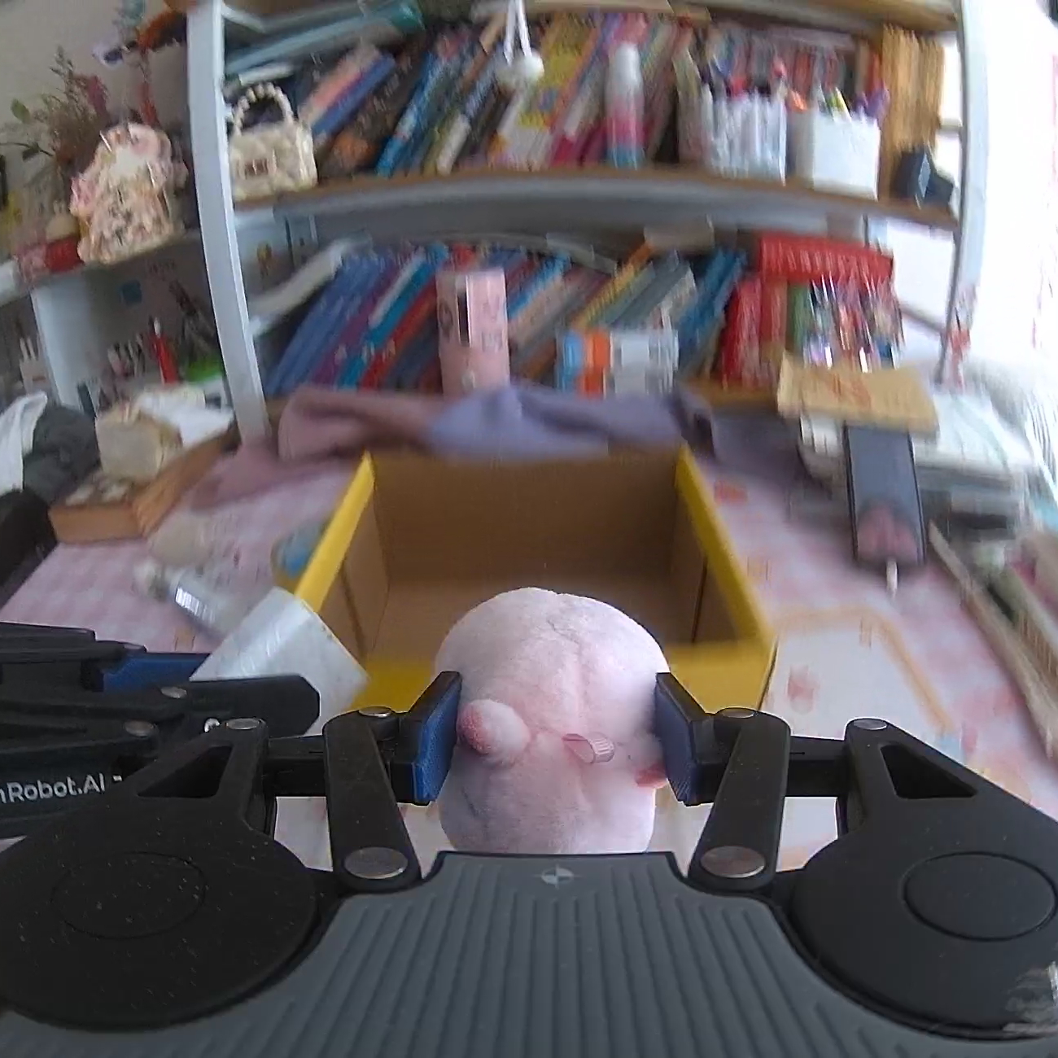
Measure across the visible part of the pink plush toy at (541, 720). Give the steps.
Physical size ≈ 3.9 cm
Edges: (457, 720), (651, 720)
Apparent size = 651 - 457 = 194 px
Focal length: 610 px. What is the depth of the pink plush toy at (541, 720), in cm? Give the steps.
Depth = focal length × physical size / apparent size = 610 × 3.9 / 194 = 12.3 cm
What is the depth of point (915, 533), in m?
0.50
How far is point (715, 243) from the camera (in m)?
0.78
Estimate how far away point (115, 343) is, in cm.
88.5
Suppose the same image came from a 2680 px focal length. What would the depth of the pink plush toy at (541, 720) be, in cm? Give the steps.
Depth = focal length × physical size / apparent size = 2680 × 3.9 / 194 = 53.9 cm
